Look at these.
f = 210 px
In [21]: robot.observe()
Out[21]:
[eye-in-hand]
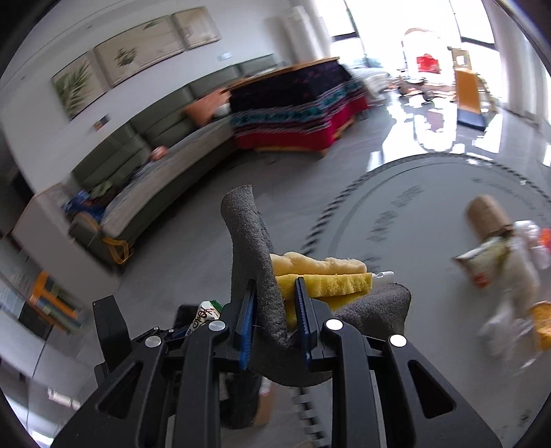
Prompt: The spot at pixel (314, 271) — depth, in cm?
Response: 13.7 cm, roughly.

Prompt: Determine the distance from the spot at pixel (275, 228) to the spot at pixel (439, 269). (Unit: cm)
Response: About 88.7 cm, straight-line.

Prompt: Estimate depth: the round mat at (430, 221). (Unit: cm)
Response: It's 31.9 cm away.

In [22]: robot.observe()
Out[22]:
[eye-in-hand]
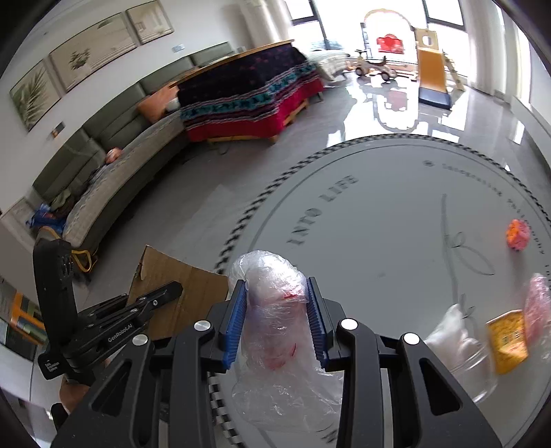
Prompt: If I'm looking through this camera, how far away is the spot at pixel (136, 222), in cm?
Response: Its depth is about 138.0 cm.

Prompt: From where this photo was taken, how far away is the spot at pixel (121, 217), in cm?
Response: I'd estimate 152.2 cm.

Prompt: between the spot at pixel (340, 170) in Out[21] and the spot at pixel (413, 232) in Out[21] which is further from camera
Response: The spot at pixel (340, 170) in Out[21] is deeper.

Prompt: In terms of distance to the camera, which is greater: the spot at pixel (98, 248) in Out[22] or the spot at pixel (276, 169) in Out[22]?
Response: Farther: the spot at pixel (98, 248) in Out[22]

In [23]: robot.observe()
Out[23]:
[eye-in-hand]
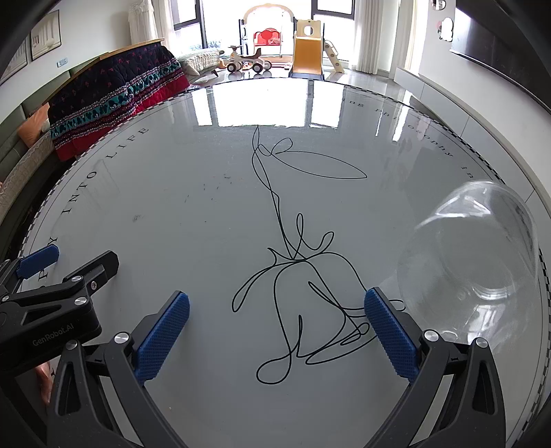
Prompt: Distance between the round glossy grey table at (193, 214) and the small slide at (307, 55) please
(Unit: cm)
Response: Around 257.3 cm, point to point.

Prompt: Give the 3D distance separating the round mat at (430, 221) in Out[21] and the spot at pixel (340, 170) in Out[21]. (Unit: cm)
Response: Around 102.8 cm, point to point.

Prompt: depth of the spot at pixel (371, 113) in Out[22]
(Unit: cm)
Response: Estimated at 139.1 cm.

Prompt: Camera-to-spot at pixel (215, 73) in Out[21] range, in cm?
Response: It's 197.3 cm away.

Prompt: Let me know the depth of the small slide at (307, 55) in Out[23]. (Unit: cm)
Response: 173.7 cm from the camera.

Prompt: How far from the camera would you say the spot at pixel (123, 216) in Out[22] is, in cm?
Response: 152.1 cm from the camera.

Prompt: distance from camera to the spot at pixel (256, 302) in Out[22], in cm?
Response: It's about 11.6 cm away.

